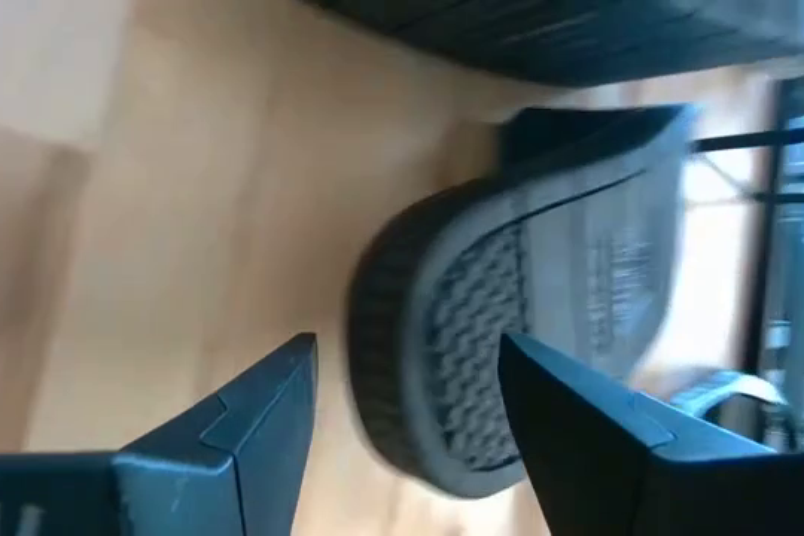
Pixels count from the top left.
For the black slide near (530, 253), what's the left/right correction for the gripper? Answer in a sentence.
The left/right gap between the gripper fingers and the black slide near (530, 253) measures 3.9 cm to the right.

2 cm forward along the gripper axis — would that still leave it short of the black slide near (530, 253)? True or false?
true

